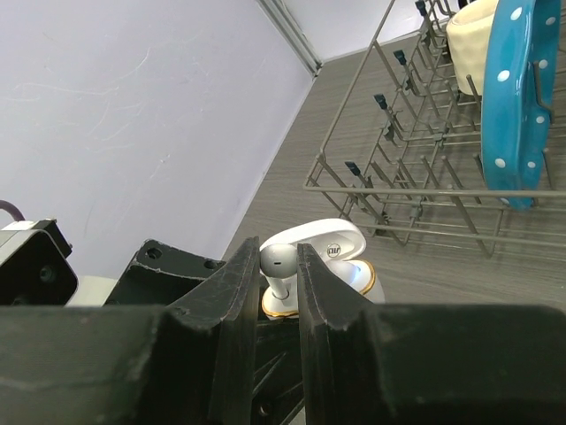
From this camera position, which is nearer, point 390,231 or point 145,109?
point 390,231

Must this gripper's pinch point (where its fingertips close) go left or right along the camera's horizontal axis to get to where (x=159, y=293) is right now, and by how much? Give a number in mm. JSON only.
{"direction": "left", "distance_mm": 64}

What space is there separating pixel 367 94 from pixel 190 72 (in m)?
0.34

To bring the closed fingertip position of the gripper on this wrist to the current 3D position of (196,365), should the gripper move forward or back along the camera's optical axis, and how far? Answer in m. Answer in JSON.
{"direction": "back", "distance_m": 0.103}

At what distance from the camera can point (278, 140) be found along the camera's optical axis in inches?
31.66

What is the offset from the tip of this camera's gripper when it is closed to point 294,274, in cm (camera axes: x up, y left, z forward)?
(-1.0, -0.7, 0.3)

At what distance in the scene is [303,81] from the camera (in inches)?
34.01

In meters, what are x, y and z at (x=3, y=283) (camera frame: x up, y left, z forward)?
(-0.029, 0.115, 0.140)

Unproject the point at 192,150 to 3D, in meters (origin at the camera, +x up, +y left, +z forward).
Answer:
(0.121, 0.180, 0.676)

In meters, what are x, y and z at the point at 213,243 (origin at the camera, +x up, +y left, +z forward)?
(-0.065, 0.148, 0.727)

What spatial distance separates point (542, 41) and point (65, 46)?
0.61m

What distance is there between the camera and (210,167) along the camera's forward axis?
705mm

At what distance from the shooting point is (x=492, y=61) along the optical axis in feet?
0.73

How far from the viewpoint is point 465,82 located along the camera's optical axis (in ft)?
1.38

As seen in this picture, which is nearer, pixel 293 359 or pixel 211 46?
pixel 293 359

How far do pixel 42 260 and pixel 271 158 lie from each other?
0.61m

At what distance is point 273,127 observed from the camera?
0.81 metres

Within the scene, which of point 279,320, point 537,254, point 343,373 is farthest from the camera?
point 537,254

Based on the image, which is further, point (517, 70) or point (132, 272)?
point (517, 70)

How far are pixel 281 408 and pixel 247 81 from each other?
0.70 m

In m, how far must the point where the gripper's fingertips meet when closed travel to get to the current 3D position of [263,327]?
0.03

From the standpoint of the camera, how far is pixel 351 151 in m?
0.59

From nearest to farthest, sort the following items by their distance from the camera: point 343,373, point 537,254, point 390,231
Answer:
point 343,373
point 537,254
point 390,231

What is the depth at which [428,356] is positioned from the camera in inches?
1.21

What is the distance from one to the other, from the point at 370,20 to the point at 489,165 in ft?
1.92

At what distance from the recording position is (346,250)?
0.509ft

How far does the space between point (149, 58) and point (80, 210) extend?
11.25 inches
